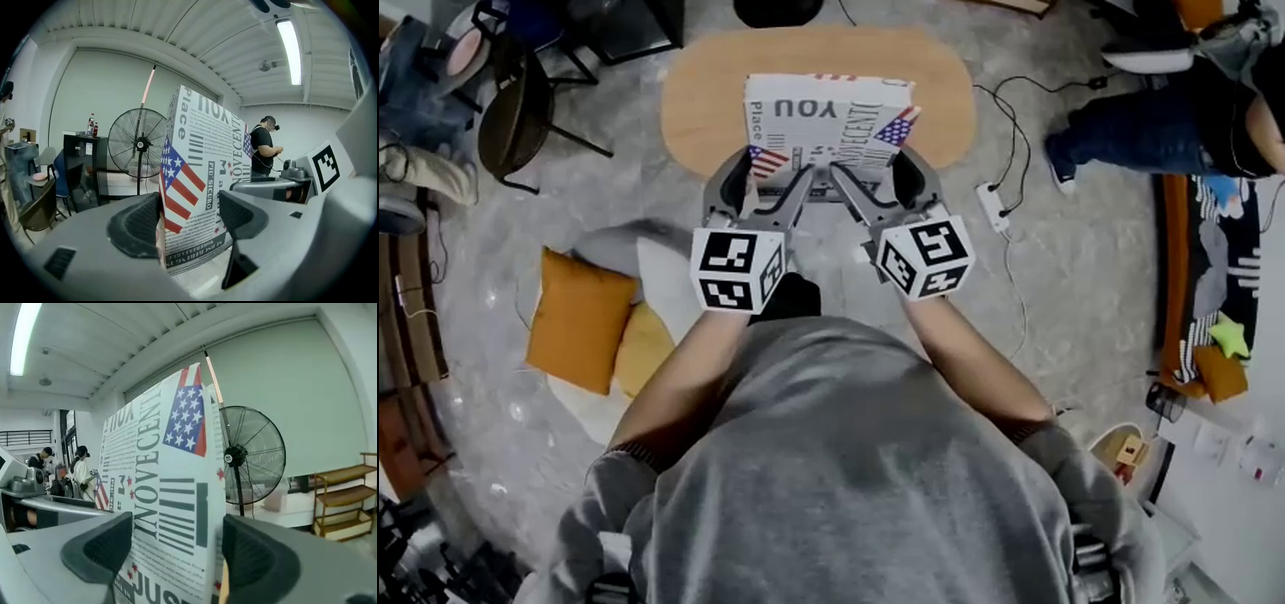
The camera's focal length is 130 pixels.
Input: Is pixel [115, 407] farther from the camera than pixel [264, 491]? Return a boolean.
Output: true
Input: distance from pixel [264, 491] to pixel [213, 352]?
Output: about 1.75 metres
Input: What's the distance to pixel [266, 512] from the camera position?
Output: about 1.14 metres
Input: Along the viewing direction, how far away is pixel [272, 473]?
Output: about 0.80 metres
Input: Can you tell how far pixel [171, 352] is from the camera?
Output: about 1.52 metres
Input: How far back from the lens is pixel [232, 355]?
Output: about 1.40 metres
